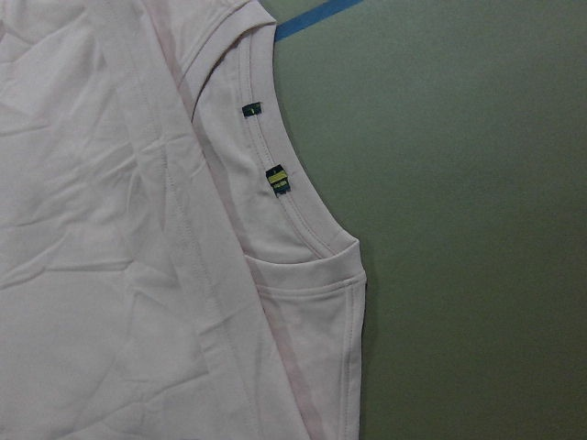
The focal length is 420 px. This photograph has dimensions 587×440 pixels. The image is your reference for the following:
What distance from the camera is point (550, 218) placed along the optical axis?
23.6cm

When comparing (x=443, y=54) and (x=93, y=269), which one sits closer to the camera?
(x=443, y=54)

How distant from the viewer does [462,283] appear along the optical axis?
245mm

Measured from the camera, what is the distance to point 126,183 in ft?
0.984

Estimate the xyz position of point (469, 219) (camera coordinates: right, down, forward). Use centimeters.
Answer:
(10.1, 0.1, 24.6)

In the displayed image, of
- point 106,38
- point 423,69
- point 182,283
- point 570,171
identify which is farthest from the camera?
point 106,38

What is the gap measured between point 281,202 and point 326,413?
0.441ft

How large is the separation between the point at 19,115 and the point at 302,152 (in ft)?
0.740

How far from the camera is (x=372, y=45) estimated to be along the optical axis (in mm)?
265

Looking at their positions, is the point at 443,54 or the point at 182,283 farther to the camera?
the point at 182,283

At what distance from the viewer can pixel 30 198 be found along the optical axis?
0.318 metres

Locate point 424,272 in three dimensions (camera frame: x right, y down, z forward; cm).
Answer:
(7.7, 3.2, 25.1)

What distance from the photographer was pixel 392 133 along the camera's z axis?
0.851 feet

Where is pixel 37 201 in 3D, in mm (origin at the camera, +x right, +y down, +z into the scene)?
(-193, -13, 317)

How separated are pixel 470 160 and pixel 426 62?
65 mm

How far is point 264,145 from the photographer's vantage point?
0.278 meters

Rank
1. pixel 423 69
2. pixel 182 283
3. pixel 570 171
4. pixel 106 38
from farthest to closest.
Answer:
pixel 106 38, pixel 182 283, pixel 423 69, pixel 570 171

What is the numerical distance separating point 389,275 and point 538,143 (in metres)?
0.113

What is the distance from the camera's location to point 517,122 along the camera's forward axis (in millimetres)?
243

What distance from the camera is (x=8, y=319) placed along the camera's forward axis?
1.042 feet

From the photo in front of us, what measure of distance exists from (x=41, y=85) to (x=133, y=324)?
19.4 cm

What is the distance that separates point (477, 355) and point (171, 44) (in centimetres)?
28.2

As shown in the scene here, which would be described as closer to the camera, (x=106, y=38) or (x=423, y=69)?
(x=423, y=69)
